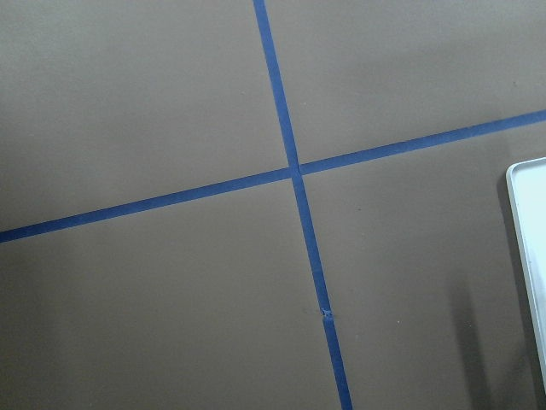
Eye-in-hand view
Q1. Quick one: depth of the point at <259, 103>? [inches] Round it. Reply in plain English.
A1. The distance from the camera to the point at <259, 103> is 14in.

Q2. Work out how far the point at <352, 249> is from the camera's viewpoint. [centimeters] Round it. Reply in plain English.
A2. The camera sees the point at <352, 249> at a depth of 36cm.

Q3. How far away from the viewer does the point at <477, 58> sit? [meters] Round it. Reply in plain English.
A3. The point at <477, 58> sits 0.35m from the camera.

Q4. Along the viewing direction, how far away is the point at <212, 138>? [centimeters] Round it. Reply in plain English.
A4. The point at <212, 138> lies at roughly 36cm from the camera.

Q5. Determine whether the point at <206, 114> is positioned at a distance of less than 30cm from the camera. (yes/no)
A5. no

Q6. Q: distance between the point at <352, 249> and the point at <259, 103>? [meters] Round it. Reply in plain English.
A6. The Euclidean distance from the point at <352, 249> to the point at <259, 103> measures 0.15m.

